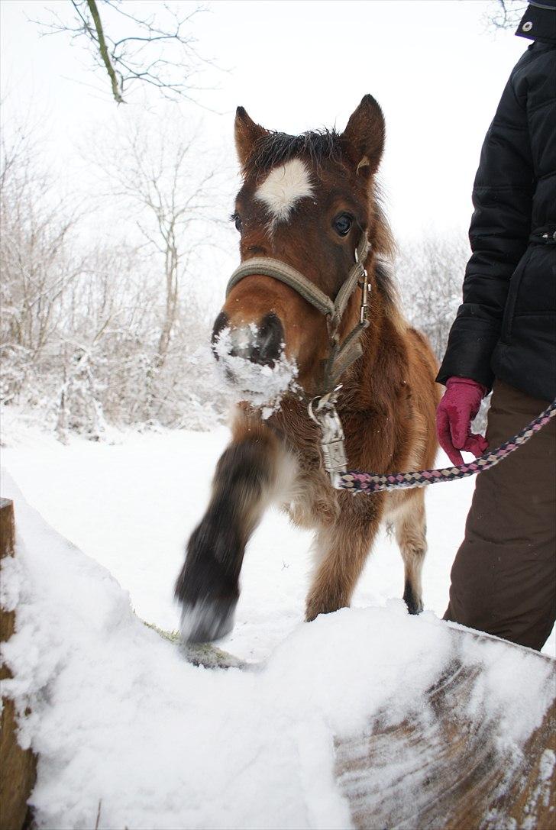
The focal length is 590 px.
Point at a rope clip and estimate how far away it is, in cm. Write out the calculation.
Pixel: (329, 432)
Edges: (324, 395), (334, 486)
Size in the image = sqrt((334 - 324)**2 + (486 - 395)**2) = 92 px
Actual size ~ 12.7 cm
Distance from the camera = focal length * actual size / size in the image = 590 * 12.7 / 92 = 81.4 cm
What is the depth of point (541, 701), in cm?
46.0
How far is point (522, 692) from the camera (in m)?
0.463
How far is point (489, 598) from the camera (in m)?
0.674
